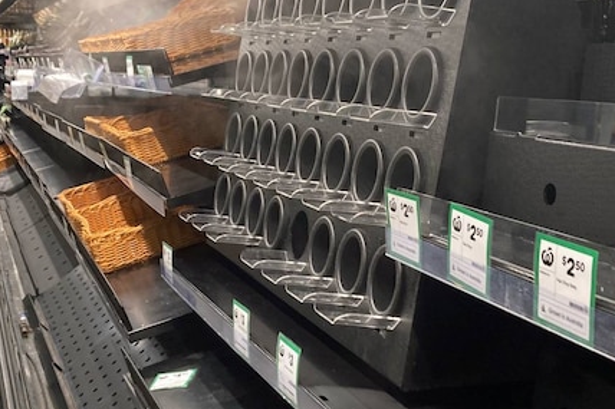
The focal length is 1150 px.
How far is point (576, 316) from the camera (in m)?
1.318
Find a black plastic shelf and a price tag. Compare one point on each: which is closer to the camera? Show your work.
Black plastic shelf: pixel (318, 360), depth ≈ 178.7 cm
Price tag: pixel (566, 286), depth ≈ 133.2 cm
Compare the depths: 133.2 < 178.7
Answer: price tag
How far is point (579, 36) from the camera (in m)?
1.645
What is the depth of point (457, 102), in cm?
158.9
